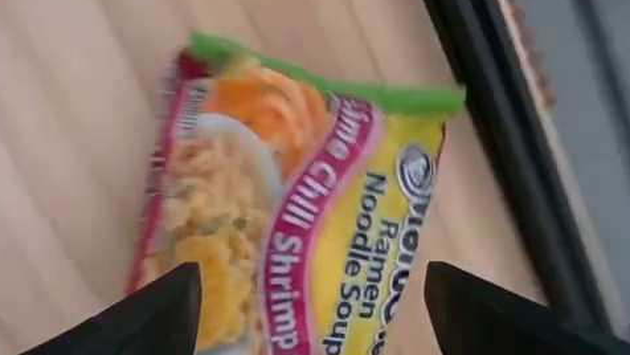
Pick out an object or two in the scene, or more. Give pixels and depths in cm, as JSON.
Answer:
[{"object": "yellow-green noodle packet", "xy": [289, 221], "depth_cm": 15.4}]

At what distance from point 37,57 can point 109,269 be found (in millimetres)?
88

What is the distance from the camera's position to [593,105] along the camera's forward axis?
1334 millimetres

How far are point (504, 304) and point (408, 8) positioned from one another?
166 millimetres

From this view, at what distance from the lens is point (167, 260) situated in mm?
146

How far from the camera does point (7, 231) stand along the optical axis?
158mm

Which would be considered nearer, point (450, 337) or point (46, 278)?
point (450, 337)

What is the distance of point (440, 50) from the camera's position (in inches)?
8.54

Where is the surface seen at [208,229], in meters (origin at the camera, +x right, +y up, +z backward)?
(-0.038, -0.018, -0.148)

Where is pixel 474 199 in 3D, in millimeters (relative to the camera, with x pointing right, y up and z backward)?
(80, -11, -225)

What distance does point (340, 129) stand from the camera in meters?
0.17

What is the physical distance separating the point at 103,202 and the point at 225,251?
6.1 cm

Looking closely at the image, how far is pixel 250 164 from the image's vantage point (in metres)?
0.15

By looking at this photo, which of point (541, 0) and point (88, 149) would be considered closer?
point (88, 149)

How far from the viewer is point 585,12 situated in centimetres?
131.2

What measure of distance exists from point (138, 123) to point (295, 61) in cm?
7.3

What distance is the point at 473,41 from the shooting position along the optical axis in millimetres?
208

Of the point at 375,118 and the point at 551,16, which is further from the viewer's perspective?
the point at 551,16
